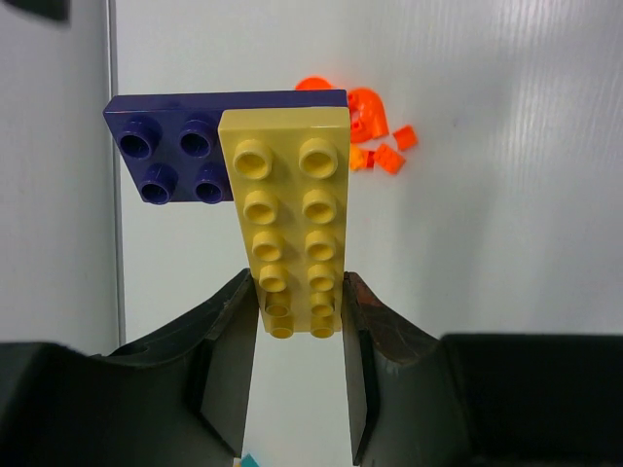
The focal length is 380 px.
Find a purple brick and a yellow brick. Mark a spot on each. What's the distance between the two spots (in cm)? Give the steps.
Purple brick: at (165, 135), depth ≈ 10.3 cm
Yellow brick: at (286, 155), depth ≈ 9.5 cm
Difference in the image plane ≈ 3.4 cm
Depth difference = 10.3 − 9.5 = 0.8 cm
Distance = √(difference in the image plane² + depth difference²) = √(3.4² + 0.8²) = 3.5 cm
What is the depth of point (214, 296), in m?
0.117
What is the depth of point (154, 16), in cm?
44.4
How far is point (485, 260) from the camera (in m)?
0.297
